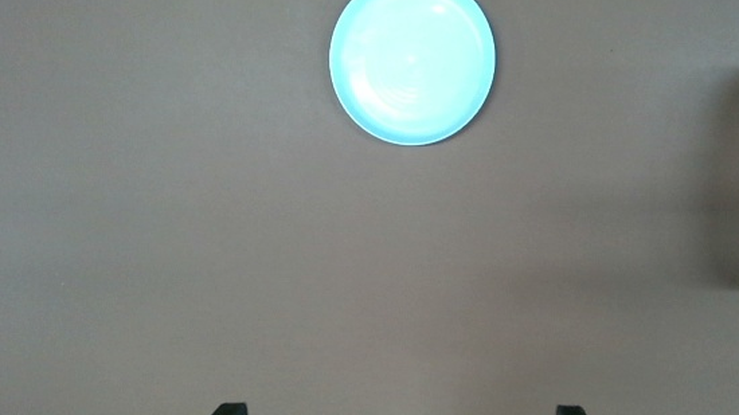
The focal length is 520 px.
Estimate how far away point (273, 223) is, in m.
0.645
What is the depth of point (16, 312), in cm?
69.3
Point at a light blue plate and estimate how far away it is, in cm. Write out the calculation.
Location: (413, 47)
Opposite edges: (329, 58), (495, 58)
Span in the image = 495 - 329 = 166 px
True span ≈ 18.6 cm
Depth = focal length * true span / span in the image = 520 * 18.6 / 166 = 58.3 cm
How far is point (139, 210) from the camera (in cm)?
65.4
